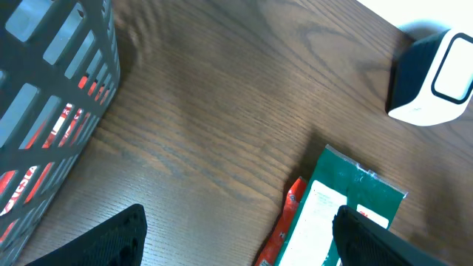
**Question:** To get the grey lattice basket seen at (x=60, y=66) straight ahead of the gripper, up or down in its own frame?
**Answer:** up

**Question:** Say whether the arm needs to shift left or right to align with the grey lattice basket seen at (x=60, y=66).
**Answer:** left

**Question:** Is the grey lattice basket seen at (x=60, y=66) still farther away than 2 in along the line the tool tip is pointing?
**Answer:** no

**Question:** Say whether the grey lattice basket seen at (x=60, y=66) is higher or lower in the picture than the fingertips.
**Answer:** higher

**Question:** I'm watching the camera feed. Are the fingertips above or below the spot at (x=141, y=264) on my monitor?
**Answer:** above

